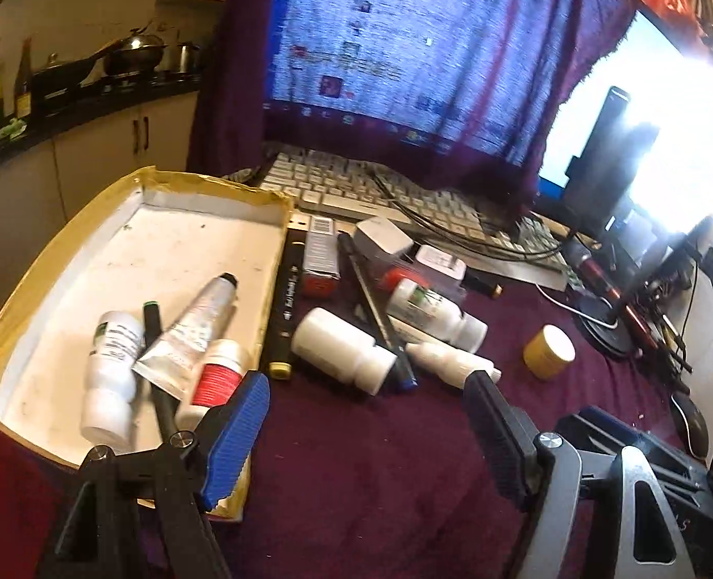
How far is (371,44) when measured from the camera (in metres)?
0.308

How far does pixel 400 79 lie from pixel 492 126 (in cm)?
12.8

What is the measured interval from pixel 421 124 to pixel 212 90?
25.5 cm

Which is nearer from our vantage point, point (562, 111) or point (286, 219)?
point (286, 219)

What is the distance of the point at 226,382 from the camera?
0.470 feet

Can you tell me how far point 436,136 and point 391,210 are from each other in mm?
115

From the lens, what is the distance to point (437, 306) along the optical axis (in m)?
0.233

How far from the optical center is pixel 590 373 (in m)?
0.254

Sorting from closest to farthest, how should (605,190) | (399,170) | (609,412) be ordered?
(609,412) < (605,190) < (399,170)

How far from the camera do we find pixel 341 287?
0.273 m

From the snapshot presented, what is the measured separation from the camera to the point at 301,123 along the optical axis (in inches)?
13.96

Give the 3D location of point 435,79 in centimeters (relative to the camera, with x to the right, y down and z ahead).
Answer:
(9.3, -25.2, 31.2)

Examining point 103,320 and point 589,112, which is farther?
point 589,112

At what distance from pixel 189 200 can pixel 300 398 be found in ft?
0.784

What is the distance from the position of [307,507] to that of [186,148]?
137.9 centimetres

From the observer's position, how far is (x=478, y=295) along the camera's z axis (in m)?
0.313

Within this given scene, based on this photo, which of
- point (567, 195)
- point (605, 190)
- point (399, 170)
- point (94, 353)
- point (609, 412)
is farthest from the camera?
point (399, 170)

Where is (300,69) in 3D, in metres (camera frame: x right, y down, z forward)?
(-0.075, -0.290, 0.342)

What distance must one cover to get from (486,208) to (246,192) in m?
0.317

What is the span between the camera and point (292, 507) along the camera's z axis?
0.131m

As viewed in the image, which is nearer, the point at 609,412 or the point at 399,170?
the point at 609,412

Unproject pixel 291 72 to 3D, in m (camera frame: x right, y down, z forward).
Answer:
(-0.087, -0.288, 0.344)

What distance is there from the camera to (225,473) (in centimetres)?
6.9
